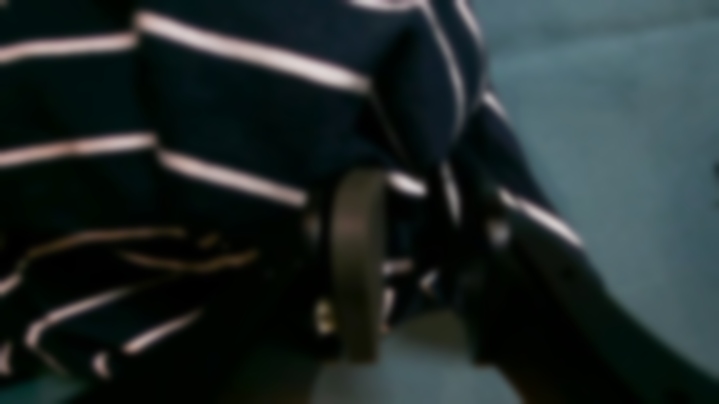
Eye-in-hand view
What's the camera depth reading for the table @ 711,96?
166 mm

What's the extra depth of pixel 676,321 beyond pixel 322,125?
63 mm

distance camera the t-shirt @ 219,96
104 mm

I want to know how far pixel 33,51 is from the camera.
113 mm

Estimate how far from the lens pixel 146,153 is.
110 mm

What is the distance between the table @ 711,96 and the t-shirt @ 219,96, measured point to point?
184 mm

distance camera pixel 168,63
104 mm

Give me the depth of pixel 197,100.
104 mm

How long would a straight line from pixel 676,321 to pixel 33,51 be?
225 mm

